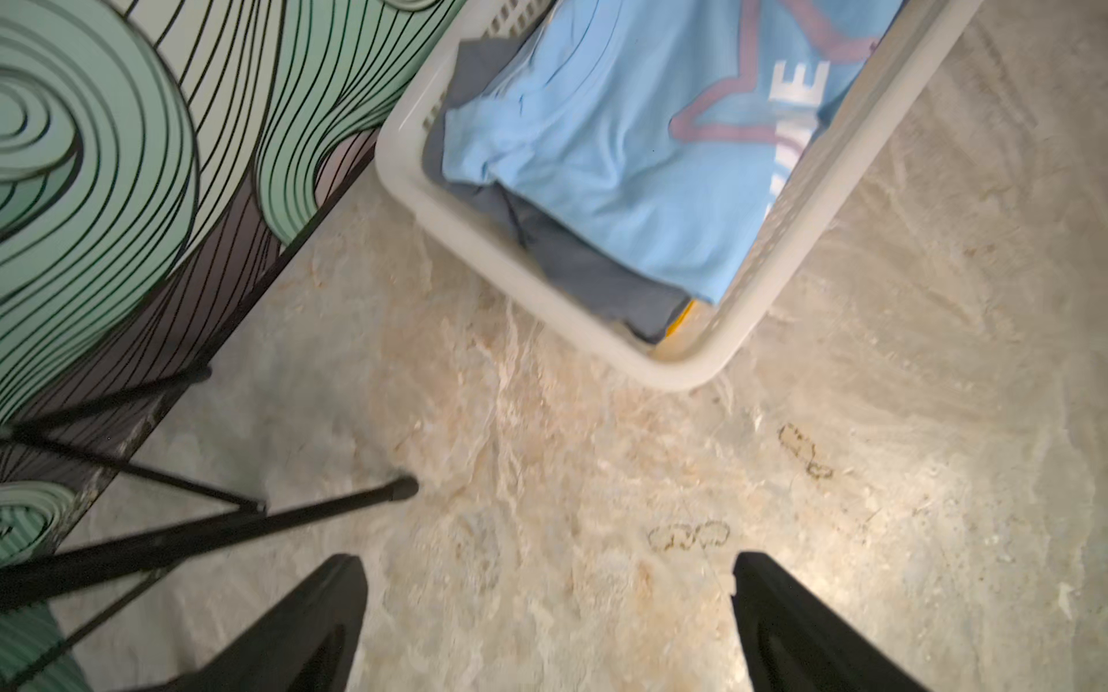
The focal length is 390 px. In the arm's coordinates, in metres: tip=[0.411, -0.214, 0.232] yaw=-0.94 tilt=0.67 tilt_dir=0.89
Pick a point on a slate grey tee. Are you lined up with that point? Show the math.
Slate grey tee: at (600, 270)
Spot straight below the gripper: (605, 466)
Error right in the picture ~ 0.006 m
Error up in the picture ~ 0.122 m
Picture right, in the arm's axes = (cos(yaw), sin(yaw)) = (cos(-0.94), sin(-0.94)) = (0.590, -0.808)
Picture up, in the arm's axes = (-sin(yaw), cos(yaw)) = (0.808, 0.590)
Move = error right * picture right + error up * picture up = 0.006 * (0.590, -0.808) + 0.122 * (0.808, 0.590) = (0.102, 0.067) m
New position = tip + move = (0.411, -0.214) + (0.102, 0.067) = (0.513, -0.147) m
Length of the move = sqrt(0.102**2 + 0.067**2) = 0.122 m
Lined up (within 0.02 m)? 0.122 >= 0.02, so no
